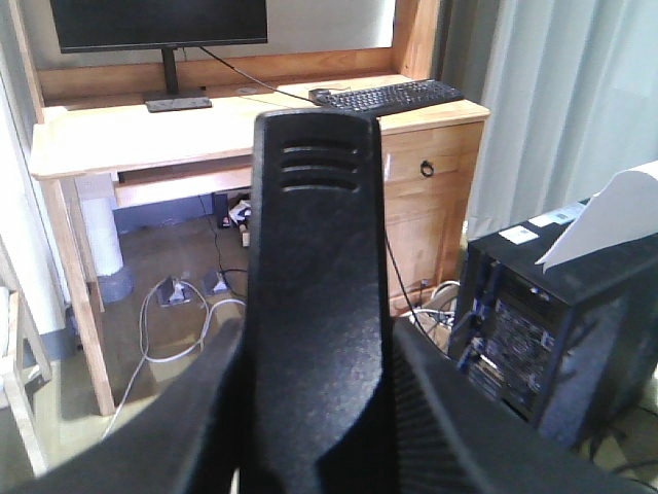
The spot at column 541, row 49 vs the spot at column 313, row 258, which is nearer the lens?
spot at column 313, row 258
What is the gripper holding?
Nothing that can be seen
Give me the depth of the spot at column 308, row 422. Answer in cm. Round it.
10
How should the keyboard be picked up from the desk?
By its edges, minding the keys
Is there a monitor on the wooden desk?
Yes, a black monitor stands on the desk.
